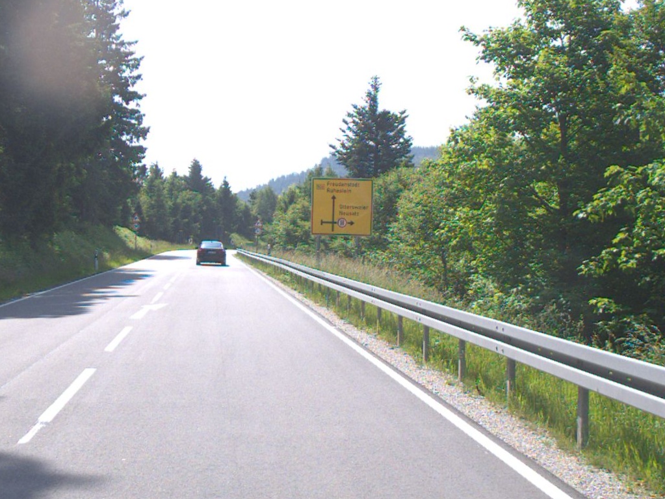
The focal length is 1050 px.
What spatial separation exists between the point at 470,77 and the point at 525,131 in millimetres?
2335

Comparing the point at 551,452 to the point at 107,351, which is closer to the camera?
the point at 551,452

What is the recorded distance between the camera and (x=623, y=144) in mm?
28761

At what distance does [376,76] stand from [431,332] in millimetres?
61340

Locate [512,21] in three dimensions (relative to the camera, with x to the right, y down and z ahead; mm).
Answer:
(4820, -5845, 28718)

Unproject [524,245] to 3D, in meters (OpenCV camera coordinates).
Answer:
(5.39, -0.10, 30.14)

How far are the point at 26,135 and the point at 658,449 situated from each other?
129ft

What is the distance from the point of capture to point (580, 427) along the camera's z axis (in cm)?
871

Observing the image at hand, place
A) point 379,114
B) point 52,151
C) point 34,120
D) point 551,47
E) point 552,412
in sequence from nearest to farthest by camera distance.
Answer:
point 552,412 → point 551,47 → point 34,120 → point 52,151 → point 379,114

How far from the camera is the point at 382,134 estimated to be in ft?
236

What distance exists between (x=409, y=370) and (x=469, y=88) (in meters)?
17.7

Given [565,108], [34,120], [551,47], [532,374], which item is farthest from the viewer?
[34,120]

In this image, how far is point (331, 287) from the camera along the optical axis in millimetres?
26355

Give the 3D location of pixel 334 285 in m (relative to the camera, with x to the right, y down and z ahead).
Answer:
(0.03, 0.80, 24.39)

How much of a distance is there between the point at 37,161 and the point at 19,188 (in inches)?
67.9

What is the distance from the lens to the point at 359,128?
72391mm

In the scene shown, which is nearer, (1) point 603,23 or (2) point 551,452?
(2) point 551,452

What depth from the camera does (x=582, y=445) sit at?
26.5 ft

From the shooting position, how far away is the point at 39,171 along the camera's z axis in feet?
143

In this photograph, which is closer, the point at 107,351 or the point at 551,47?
the point at 107,351

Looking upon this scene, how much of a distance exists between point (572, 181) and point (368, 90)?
4746 centimetres

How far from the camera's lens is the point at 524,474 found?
709 centimetres

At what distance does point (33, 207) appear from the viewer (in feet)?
157
